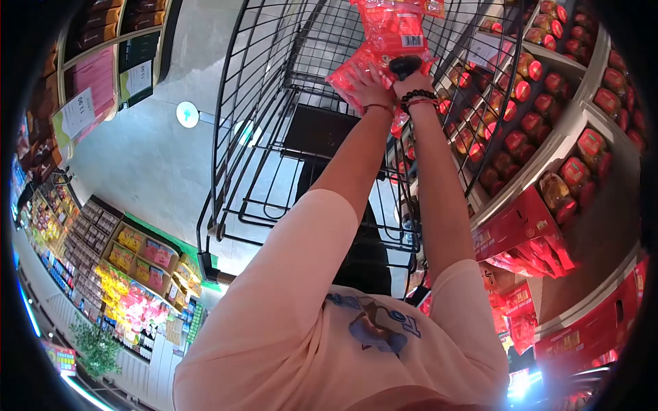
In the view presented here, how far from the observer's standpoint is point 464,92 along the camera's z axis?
656 mm

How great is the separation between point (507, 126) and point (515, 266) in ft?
1.30

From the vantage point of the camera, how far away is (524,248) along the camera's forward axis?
0.941 feet

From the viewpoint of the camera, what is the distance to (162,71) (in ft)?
2.33

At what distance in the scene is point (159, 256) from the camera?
6.455 feet

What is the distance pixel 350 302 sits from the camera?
20.3cm

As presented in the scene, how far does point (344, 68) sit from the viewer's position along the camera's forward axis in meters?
0.44

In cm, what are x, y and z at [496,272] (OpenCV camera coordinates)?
(50.0, 20.8, 48.4)

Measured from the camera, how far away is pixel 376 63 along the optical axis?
0.42 meters

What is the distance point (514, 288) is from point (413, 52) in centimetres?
68.9

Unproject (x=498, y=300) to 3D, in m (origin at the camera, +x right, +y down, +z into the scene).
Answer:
(0.445, 0.259, 0.398)

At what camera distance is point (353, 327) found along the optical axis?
16.7 cm

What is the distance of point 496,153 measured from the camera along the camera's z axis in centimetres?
47.0

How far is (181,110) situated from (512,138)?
1.59 meters

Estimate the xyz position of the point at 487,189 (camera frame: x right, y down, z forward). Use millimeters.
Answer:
(453, -45, 500)
